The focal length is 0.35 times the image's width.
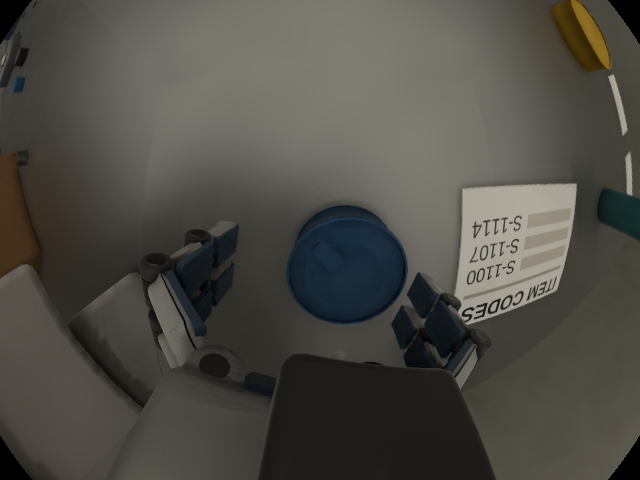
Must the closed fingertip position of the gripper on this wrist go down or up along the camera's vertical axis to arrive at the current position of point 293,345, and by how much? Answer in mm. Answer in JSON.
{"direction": "down", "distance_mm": 105}

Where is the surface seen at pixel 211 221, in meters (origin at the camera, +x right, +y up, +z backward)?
(-0.109, 0.019, -0.210)

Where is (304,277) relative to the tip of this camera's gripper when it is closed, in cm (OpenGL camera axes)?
(-1.4, -0.3, -3.3)

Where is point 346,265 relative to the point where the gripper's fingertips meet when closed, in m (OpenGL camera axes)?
(0.019, 0.007, -0.028)

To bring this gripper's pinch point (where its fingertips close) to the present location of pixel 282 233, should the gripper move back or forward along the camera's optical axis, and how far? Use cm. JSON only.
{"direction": "forward", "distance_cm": 6.4}

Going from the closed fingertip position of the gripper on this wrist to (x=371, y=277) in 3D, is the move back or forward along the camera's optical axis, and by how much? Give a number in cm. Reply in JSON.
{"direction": "forward", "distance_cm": 3.1}

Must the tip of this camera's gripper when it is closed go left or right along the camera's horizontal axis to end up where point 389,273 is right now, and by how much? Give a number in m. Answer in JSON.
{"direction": "right", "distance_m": 0.055}

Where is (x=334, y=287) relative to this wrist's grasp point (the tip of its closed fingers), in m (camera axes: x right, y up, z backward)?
(0.010, -0.012, -0.035)

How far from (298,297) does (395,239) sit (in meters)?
0.092

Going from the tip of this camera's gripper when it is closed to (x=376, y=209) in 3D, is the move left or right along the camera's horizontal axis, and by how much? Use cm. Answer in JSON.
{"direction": "right", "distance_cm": 5.0}

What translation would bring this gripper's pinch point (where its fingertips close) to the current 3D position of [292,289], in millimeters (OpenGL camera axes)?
(-24, -13, -34)

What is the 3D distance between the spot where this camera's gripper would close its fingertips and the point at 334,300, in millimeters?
47

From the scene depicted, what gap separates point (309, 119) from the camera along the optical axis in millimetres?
175

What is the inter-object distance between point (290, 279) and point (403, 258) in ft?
0.301

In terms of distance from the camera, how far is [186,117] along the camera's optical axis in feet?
0.570

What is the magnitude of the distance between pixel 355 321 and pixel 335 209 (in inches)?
3.93

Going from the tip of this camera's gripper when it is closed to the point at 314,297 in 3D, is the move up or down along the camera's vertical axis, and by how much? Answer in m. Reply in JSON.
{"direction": "down", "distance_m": 0.021}

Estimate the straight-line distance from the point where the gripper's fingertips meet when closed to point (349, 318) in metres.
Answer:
0.067

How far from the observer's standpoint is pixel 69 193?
0.200m

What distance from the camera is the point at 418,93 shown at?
6.35 inches
